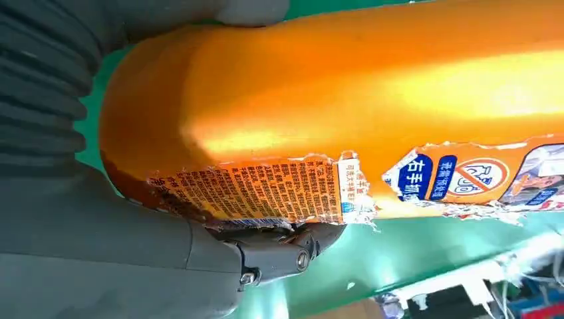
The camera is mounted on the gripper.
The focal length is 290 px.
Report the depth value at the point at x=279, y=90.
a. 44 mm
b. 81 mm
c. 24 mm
b.

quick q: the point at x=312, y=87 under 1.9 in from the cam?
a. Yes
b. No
b.

